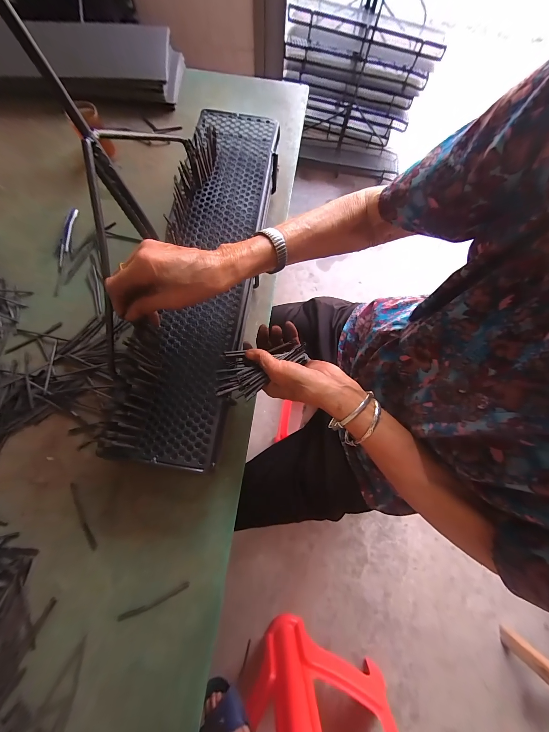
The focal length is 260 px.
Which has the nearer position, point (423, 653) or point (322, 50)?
point (423, 653)

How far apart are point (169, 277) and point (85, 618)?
0.45 metres

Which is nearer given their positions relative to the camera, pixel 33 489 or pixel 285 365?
pixel 285 365

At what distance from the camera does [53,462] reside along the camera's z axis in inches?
15.16

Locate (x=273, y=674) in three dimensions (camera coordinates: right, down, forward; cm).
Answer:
(-0.1, 84.7, 70.1)

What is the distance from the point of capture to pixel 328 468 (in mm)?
471

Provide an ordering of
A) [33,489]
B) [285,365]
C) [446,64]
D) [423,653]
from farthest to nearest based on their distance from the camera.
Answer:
1. [446,64]
2. [423,653]
3. [33,489]
4. [285,365]

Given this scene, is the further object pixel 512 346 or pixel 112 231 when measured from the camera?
pixel 112 231

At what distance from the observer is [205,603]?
0.34 meters

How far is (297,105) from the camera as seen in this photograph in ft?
1.97

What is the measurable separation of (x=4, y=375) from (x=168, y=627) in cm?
44.9

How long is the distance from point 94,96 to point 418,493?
907mm

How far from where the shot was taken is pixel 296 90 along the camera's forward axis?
0.62 meters

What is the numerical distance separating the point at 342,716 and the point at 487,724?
0.47 metres

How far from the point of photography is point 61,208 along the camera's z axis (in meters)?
0.51

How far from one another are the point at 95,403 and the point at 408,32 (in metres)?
1.71

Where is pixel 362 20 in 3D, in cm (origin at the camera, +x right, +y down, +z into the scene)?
(36.9, -145.4, 107.6)

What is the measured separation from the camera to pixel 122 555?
0.35 meters

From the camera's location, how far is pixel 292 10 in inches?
41.81

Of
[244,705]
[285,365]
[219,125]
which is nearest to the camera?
[285,365]

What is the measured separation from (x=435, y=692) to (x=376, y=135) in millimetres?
2340

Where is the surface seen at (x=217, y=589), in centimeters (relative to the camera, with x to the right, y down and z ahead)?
(-7.8, 30.5, 34.8)

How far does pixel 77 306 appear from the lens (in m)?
0.46
